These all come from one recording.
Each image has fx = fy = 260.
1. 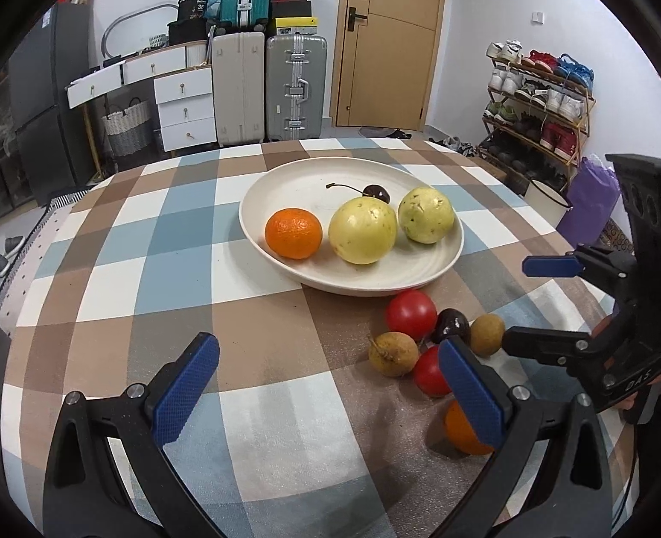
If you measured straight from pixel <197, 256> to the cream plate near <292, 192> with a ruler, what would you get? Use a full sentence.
distance from pixel <197, 256> to the cream plate near <292, 192> is roughly 4.7in
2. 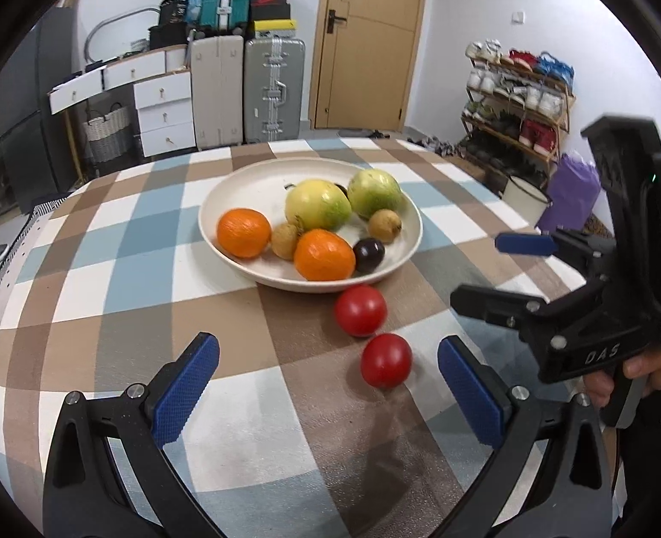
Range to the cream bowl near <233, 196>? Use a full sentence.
The camera depth at the cream bowl near <233, 196> is 9.7in.
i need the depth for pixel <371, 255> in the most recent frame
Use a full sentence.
Pixel <371, 255> in the most recent frame lies at roughly 7.4in from the camera.
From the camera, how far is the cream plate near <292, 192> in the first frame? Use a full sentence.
The depth of the cream plate near <292, 192> in the first frame is 10.4in.
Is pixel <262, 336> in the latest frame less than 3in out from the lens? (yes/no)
No.
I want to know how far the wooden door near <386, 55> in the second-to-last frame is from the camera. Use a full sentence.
The range from the camera to the wooden door near <386, 55> in the second-to-last frame is 61.5in.
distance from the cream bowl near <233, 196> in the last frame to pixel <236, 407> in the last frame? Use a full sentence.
The 3D distance between the cream bowl near <233, 196> in the last frame and pixel <236, 407> in the last frame comes to 7.8in.
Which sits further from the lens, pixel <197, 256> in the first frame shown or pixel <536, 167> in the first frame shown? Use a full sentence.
Measured from the camera, the farther of pixel <536, 167> in the first frame shown and pixel <197, 256> in the first frame shown is pixel <536, 167> in the first frame shown.
